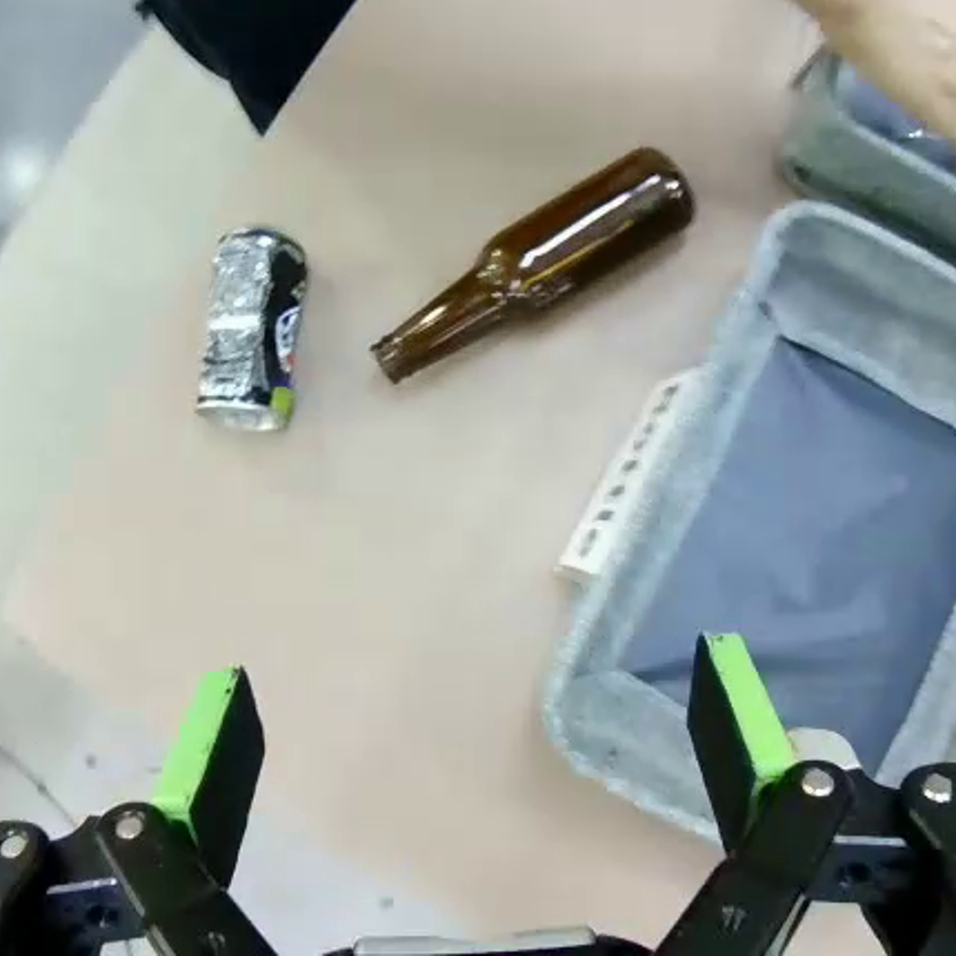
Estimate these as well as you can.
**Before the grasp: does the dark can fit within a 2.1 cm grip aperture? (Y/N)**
N

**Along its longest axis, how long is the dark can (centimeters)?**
11.3

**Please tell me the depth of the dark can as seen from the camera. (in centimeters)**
43.7

